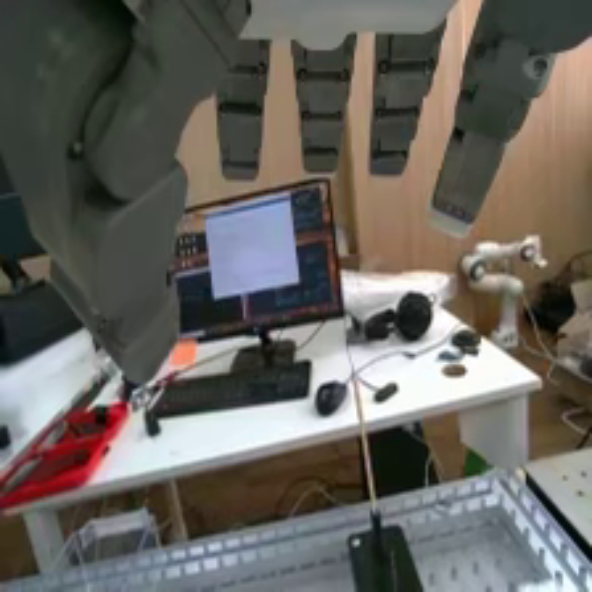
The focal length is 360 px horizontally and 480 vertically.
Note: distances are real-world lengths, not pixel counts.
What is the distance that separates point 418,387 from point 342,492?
0.967 m

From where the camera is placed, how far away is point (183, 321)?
3.741ft

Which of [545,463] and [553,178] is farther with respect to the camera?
[553,178]

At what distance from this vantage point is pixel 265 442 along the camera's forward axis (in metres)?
0.783

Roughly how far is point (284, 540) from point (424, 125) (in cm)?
251.9

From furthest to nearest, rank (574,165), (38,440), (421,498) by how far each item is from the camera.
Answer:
1. (574,165)
2. (38,440)
3. (421,498)

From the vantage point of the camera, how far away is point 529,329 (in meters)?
2.788

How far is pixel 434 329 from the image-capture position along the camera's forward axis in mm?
1113

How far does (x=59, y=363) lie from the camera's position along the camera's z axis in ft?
3.863

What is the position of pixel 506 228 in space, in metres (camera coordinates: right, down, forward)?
(1.532, -0.371, 2.672)

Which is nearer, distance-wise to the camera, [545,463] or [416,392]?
[545,463]

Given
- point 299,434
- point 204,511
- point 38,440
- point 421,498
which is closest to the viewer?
point 421,498

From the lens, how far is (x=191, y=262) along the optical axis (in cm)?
112.9

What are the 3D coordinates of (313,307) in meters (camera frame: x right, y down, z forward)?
(0.040, 0.030, 1.097)

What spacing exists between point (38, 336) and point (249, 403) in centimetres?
72.8

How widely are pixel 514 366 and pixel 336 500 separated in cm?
103.2

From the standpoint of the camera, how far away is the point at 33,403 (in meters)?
1.051

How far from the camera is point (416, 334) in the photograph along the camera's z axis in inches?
41.69

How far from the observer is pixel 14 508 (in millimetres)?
753

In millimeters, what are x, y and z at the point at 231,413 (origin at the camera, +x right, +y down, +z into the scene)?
(-173, 225, 912)

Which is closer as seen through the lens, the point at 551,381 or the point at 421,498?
the point at 421,498

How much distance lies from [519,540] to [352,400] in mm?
469

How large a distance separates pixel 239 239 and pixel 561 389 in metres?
2.100
